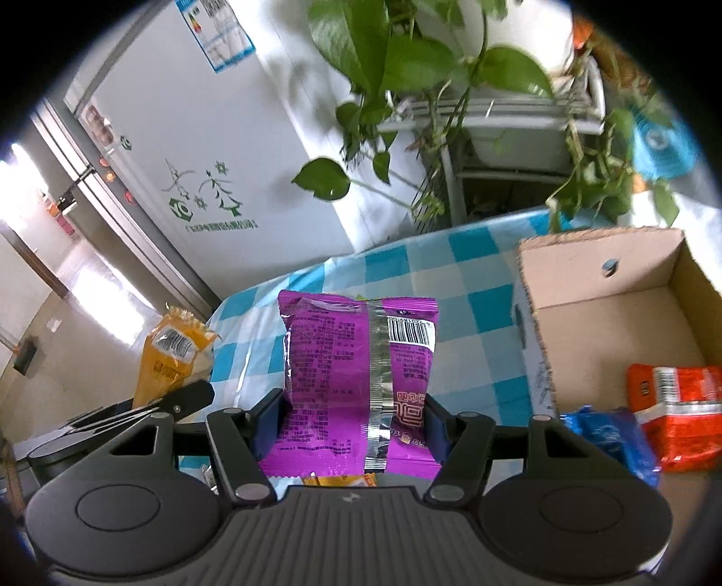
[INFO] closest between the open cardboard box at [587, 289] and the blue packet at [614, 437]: The blue packet.
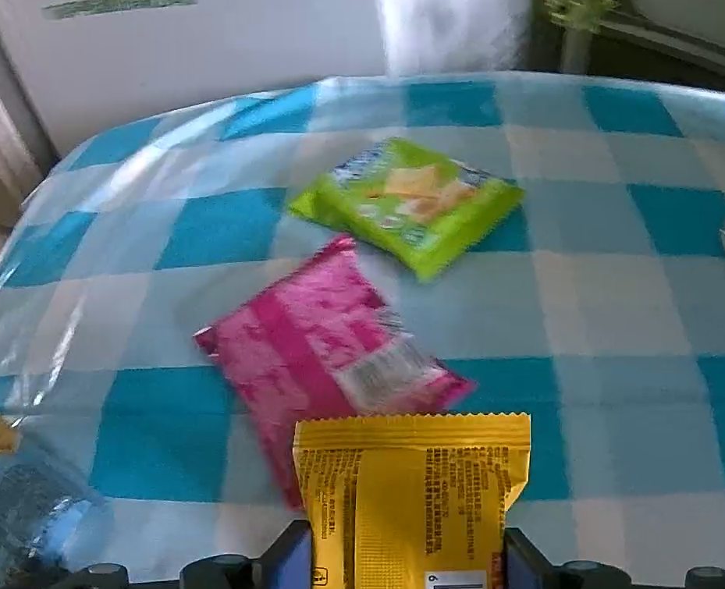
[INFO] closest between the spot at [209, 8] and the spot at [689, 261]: The spot at [689, 261].
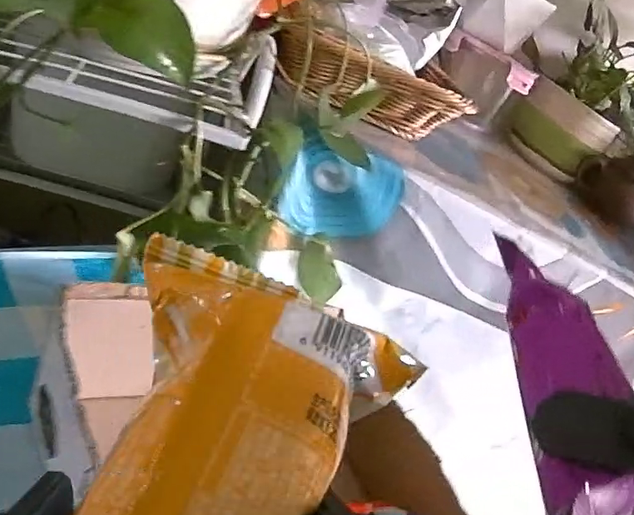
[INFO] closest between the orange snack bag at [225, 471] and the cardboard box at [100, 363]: The orange snack bag.
